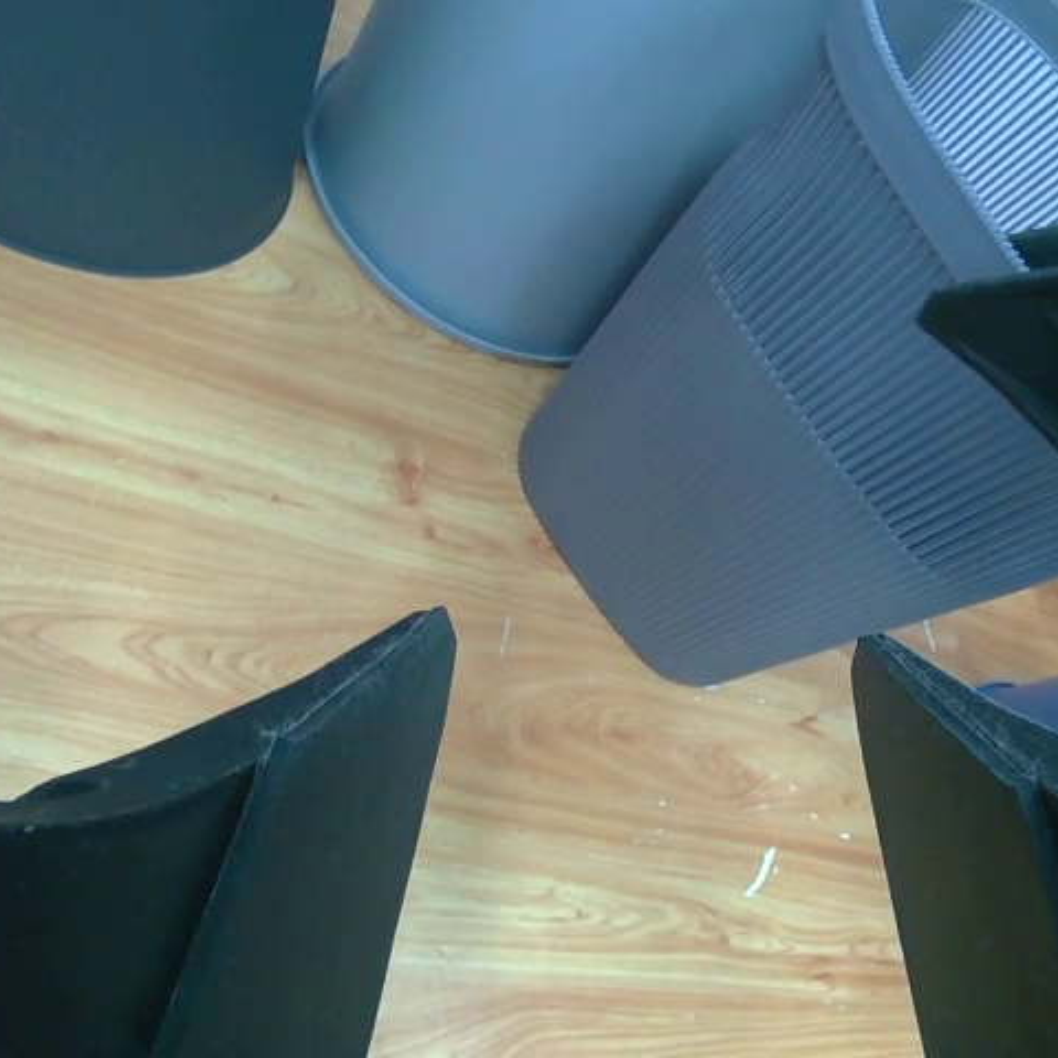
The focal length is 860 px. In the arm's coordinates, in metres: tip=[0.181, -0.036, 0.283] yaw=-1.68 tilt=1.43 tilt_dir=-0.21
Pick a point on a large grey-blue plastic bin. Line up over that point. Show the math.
Large grey-blue plastic bin: pixel (770, 474)
Where the gripper would land: (289, 858)
Gap right in the image: about 0.123 m
Gap up in the image: about 0.142 m
Image right, in the arm's axes = (cos(yaw), sin(yaw)) = (cos(-1.68), sin(-1.68)) = (-0.109, -0.994)
Image up, in the arm's axes = (-sin(yaw), cos(yaw)) = (0.994, -0.109)
Move = gap right * image right + gap up * image up = 0.123 * (-0.109, -0.994) + 0.142 * (0.994, -0.109) = (0.128, -0.138) m
New position = tip + move = (0.181, -0.036) + (0.128, -0.138) = (0.309, -0.174) m
Distance to move = sqrt(0.128^2 + (-0.138)^2) = 0.188 m
Lined up already (within 0.02 m)? 0.188 >= 0.02, so no
